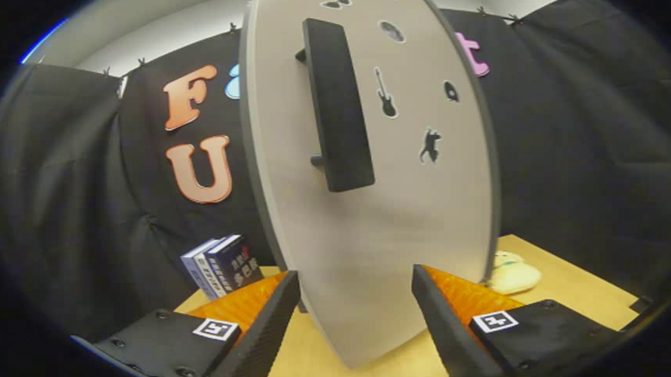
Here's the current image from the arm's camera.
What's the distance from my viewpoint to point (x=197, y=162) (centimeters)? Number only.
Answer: 92.7
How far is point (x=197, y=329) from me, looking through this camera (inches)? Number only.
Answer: 2.8
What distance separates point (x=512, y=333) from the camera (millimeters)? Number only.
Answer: 59
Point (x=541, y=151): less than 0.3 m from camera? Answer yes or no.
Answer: no
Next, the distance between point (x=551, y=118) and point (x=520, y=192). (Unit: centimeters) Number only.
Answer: 42.0
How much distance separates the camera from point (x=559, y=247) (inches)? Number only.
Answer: 32.3
